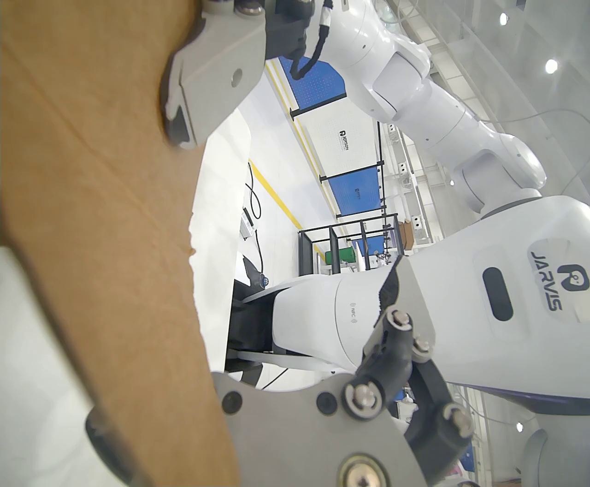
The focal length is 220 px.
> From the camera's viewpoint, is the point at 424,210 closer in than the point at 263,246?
No
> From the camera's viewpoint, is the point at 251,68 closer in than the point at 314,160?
Yes
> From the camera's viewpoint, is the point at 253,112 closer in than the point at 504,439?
Yes
